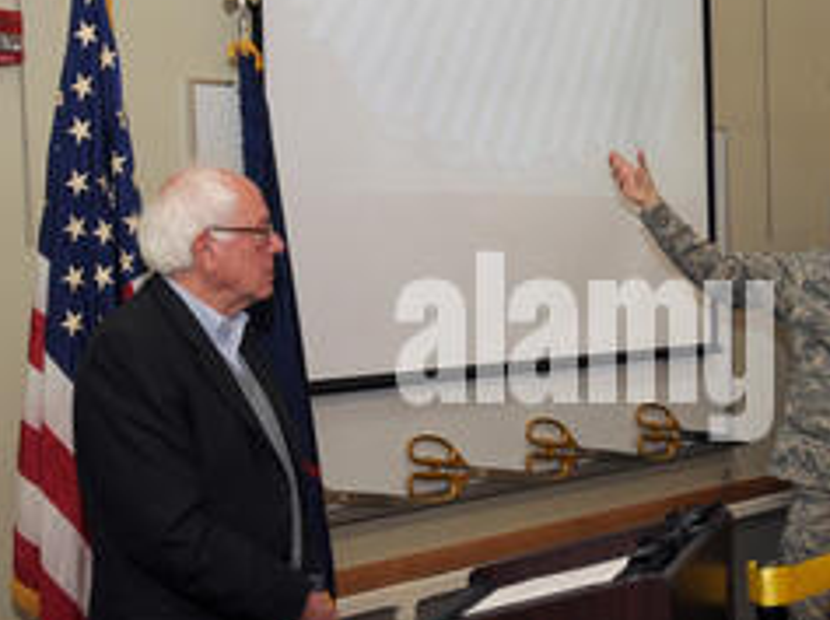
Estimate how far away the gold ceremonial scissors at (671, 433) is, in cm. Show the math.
Edges: (636, 436), (707, 436)
Physical size across the view: about 21.9 cm
Size in the image = 707 - 636 = 71 px
Focal length: about 1350 px
Distance = focal length * physical size / size in the image = 1350 * 21.9 / 71 = 416.4 cm
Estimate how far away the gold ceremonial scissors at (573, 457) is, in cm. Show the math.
Edges: (526, 451), (638, 458)
Physical size across the view: about 31.8 cm
Size in the image = sqrt((638 - 526)^2 + (458 - 451)^2) = 112 px
Distance = focal length * physical size / size in the image = 1350 * 31.8 / 112 = 383.3 cm
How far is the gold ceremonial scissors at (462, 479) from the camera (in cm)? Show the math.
Edges: (405, 479), (535, 479)
Physical size across the view: about 33.8 cm
Size in the image = 535 - 405 = 130 px
Distance = focal length * physical size / size in the image = 1350 * 33.8 / 130 = 351.0 cm
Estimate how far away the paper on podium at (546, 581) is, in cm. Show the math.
Edges: (471, 605), (627, 566)
Physical size across the view: about 23.8 cm
Size in the image = sqrt((627 - 471)^2 + (605 - 566)^2) = 161 px
Distance = focal length * physical size / size in the image = 1350 * 23.8 / 161 = 199.6 cm
